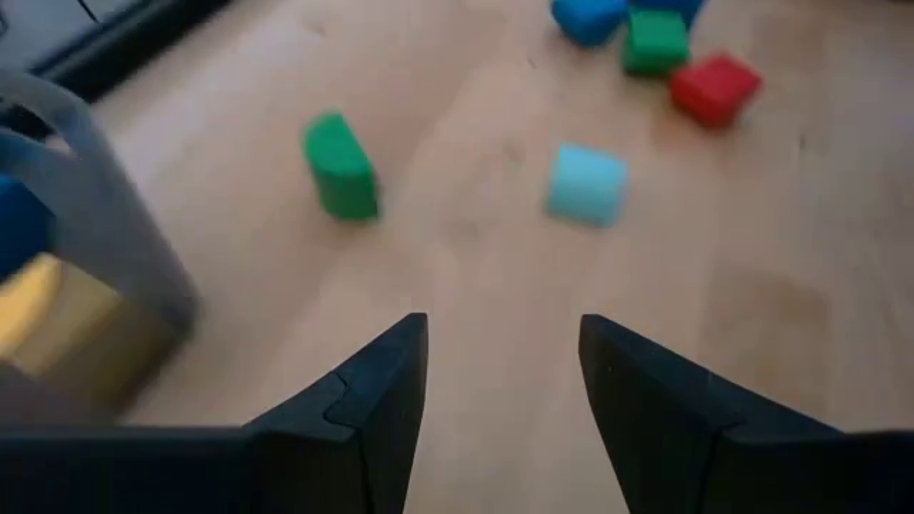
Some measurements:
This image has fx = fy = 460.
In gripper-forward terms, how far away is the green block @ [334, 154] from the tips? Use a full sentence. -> The forward offset of the green block @ [334, 154] from the gripper's fingertips along the tool axis is 87 millimetres.
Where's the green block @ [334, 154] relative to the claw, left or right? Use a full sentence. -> Measured against the claw, the green block @ [334, 154] lies left.
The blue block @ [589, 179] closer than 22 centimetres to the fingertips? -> Yes
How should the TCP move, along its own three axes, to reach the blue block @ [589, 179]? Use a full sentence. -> The TCP reaches the blue block @ [589, 179] after a tool-frame translation of 44 millimetres right, 21 millimetres up and 102 millimetres forward.
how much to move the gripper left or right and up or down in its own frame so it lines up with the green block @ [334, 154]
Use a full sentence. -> To center the green block @ [334, 154] on the tool axis, the gripper moves 59 millimetres left and 33 millimetres up.
